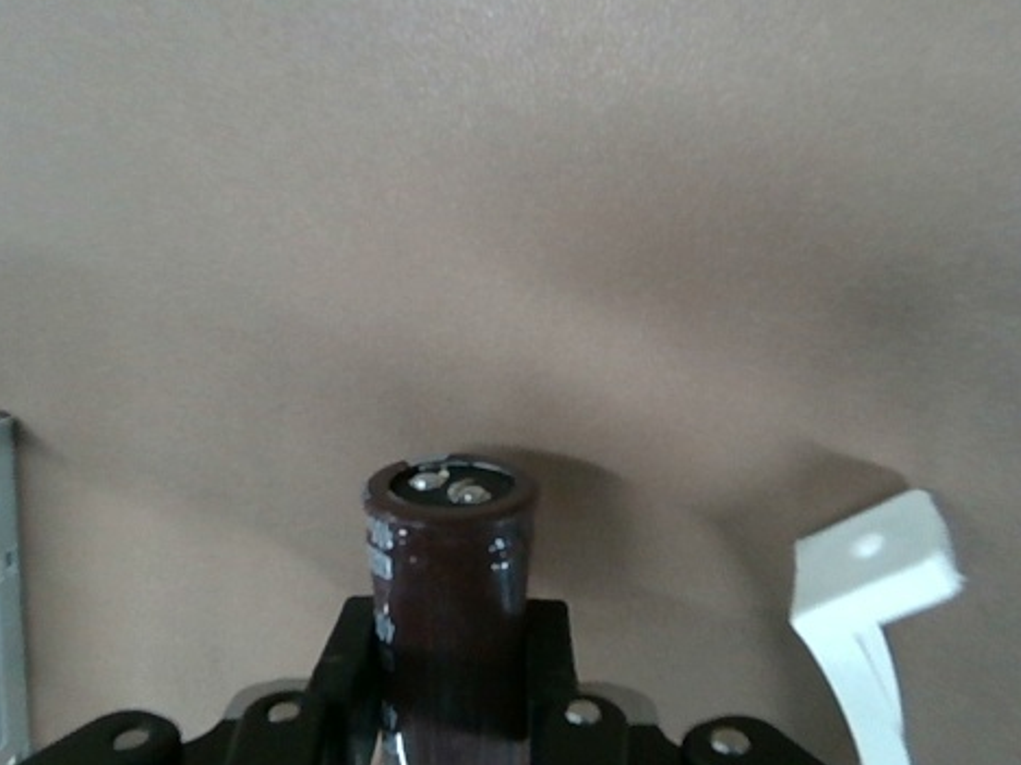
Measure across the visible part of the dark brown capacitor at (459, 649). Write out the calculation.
True size ≈ 2.4 cm
Opposite edges: (378, 649), (522, 649)
Size in pixels = 522 − 378 = 144 px
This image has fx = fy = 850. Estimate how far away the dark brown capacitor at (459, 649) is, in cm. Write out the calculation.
Depth = focal length × true size ÷ size in pixels = 850 × 2.4 ÷ 144 = 14.2 cm
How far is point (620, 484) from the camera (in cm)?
16.3
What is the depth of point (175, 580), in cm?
20.2
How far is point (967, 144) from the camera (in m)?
0.130
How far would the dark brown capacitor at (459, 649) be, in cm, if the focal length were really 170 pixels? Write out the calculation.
Depth = focal length × true size ÷ size in pixels = 170 × 2.4 ÷ 144 = 2.8 cm
